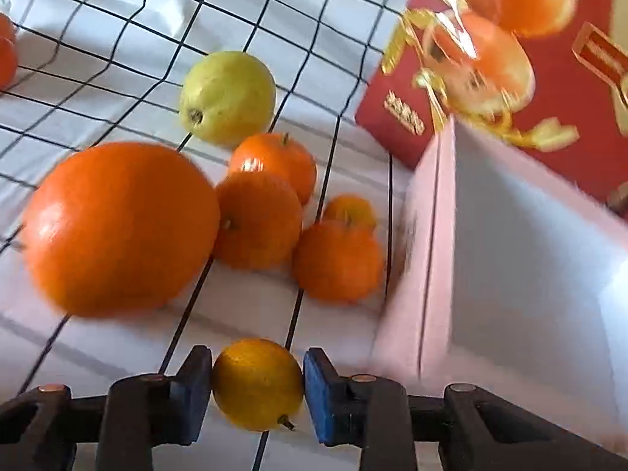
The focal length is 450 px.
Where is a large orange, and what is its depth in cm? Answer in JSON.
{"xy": [120, 226], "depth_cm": 14.3}
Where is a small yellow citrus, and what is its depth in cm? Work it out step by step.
Pixel: (255, 379)
Edge pixels: (257, 338), (257, 430)
Apparent size = 430 - 338 = 92 px
Actual size ≈ 2.7 cm
Depth = focal length × actual size / apparent size = 450 × 2.7 / 92 = 13.2 cm
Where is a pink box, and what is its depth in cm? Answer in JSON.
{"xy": [529, 295], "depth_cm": 26.8}
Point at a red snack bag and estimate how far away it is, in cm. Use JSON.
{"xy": [569, 20], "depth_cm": 20.7}
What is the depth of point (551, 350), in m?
0.237
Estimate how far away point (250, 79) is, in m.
0.251
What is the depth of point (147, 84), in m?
0.320
